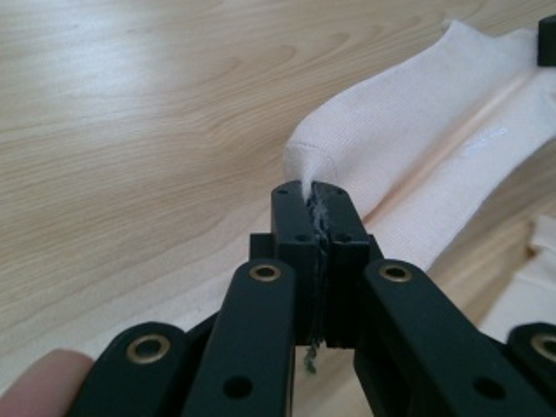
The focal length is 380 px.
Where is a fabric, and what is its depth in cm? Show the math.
Position in the image: (424, 134)
Opposite edges: (385, 71), (486, 195)
Span in pixels = sqrt((486 - 385)^2 + (195 - 71)^2) = 160 px
True span: about 5.8 cm
Depth = focal length * true span / span in pixels = 380 * 5.8 / 160 = 13.8 cm
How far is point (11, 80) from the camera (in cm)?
18.1
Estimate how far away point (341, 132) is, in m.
0.12
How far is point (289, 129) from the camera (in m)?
0.20
